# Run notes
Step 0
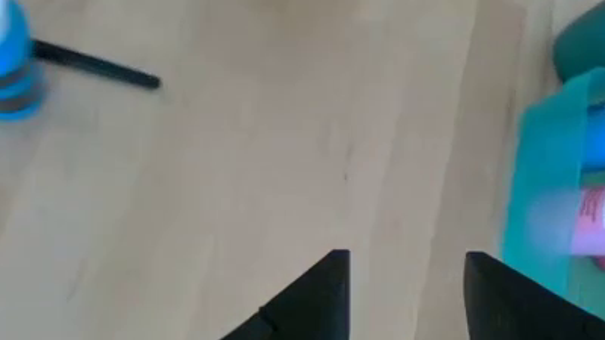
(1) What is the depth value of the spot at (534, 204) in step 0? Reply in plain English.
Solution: That's 0.324 m.
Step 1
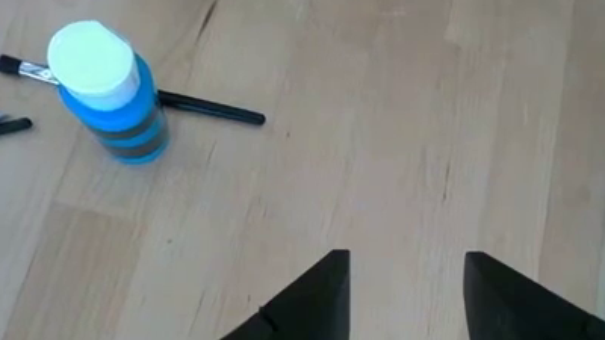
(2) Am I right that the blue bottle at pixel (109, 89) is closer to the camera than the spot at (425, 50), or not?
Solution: yep
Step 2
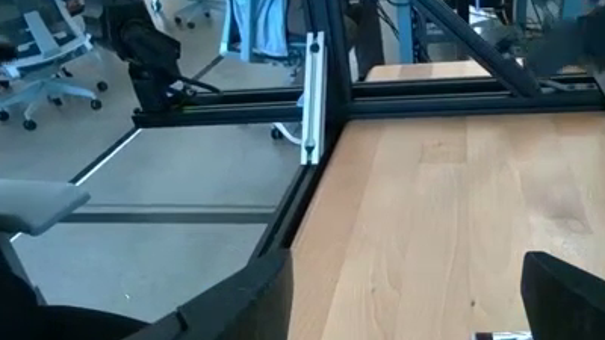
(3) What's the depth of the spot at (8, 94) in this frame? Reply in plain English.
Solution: Roughly 3.498 m.
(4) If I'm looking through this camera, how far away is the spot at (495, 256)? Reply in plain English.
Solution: I'd estimate 0.346 m.
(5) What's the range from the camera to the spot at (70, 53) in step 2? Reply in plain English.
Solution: About 3.494 m from the camera.
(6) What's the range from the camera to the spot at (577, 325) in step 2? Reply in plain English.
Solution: Approximately 0.078 m.
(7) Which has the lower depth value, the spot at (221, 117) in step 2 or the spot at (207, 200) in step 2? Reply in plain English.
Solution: The spot at (221, 117) in step 2.
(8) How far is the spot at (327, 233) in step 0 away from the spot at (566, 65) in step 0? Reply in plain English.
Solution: ~0.248 m
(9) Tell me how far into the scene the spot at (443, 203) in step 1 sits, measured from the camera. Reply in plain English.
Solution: About 0.297 m from the camera.
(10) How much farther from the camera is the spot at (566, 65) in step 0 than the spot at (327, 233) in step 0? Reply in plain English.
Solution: My estimate is 0.080 m.
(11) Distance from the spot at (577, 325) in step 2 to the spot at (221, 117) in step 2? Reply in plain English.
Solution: I get 0.604 m.
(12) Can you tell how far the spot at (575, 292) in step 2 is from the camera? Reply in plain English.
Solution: Approximately 0.079 m.
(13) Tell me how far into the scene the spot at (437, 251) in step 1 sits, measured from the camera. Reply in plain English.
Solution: Close to 0.290 m.
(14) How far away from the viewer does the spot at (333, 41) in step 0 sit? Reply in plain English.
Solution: Roughly 0.319 m.
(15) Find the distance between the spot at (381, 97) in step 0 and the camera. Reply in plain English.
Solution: The spot at (381, 97) in step 0 sits about 0.327 m away.
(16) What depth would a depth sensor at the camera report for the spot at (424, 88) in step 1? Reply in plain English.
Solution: Approximately 0.310 m.
